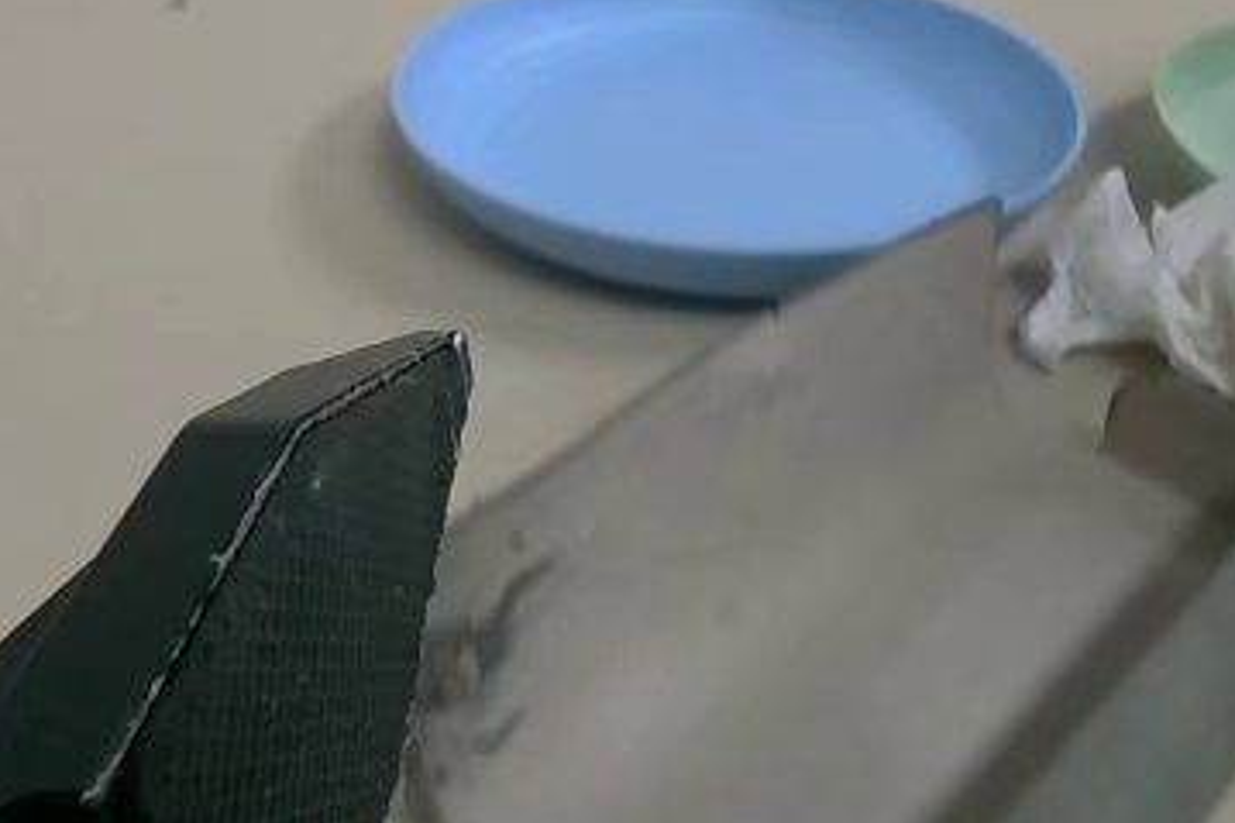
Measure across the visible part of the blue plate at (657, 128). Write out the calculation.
Real size: about 18.1 cm
Edges: (395, 118), (1079, 146)
Apparent size = sqrt((1079 - 395)^2 + (146 - 118)^2) = 685 px
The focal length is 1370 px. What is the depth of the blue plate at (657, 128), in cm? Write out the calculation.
Depth = focal length * real size / apparent size = 1370 * 18.1 / 685 = 36.2 cm
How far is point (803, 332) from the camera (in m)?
0.243
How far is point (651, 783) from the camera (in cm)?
21.2
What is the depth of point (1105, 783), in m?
0.182
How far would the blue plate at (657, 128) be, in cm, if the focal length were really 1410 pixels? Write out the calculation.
Depth = focal length * real size / apparent size = 1410 * 18.1 / 685 = 37.3 cm
